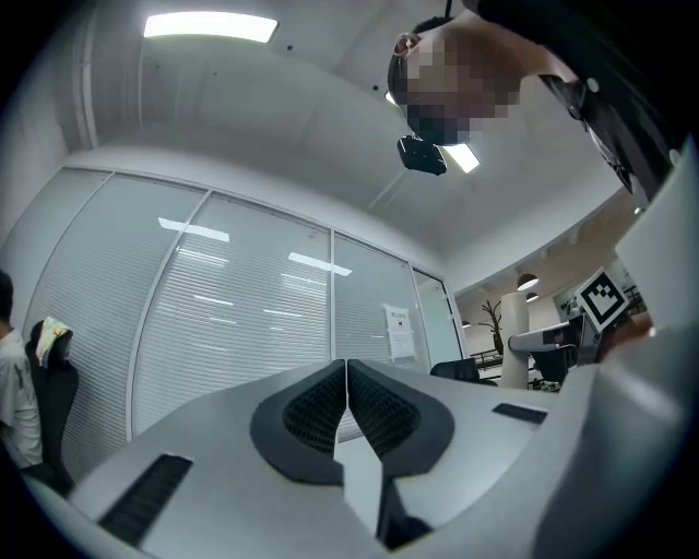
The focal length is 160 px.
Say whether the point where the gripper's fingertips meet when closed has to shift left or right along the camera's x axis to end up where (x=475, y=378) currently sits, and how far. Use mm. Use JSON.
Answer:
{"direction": "right", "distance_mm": 732}

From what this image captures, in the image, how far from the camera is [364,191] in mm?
2182

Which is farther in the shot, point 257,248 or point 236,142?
point 236,142

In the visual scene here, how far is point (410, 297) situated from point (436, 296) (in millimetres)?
715

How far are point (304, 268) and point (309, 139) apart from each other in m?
1.71

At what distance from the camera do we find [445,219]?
8.792 feet

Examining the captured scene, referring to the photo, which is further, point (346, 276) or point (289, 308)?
point (346, 276)

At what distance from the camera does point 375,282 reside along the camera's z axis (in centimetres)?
147.8

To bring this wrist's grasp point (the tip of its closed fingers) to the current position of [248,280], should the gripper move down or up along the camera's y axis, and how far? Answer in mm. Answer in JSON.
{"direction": "up", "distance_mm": 53}

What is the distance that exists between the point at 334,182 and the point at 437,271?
1946 millimetres

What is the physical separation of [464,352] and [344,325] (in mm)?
1936

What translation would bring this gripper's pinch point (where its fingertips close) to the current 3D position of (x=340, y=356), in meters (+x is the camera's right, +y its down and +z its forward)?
(-0.056, 0.432, 0.878)

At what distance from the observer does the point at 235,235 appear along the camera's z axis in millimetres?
954

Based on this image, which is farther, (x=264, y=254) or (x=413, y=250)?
(x=413, y=250)

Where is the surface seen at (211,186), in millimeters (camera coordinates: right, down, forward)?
(-1062, -733, 963)

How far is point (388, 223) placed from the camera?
2.13 m

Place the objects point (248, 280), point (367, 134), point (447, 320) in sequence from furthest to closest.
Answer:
point (447, 320), point (367, 134), point (248, 280)

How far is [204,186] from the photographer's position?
933 millimetres

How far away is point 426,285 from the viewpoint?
206.6cm

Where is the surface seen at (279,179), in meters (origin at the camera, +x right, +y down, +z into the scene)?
(-0.670, -0.982, 1.398)

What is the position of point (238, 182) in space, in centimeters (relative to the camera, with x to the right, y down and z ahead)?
(-92.1, -82.3, 112.6)

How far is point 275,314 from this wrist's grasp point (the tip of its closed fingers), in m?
0.90

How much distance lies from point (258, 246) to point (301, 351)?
0.73 meters

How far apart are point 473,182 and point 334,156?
7.238 ft

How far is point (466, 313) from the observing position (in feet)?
13.16

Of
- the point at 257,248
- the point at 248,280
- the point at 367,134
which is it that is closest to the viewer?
the point at 248,280

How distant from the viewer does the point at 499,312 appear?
325.3cm
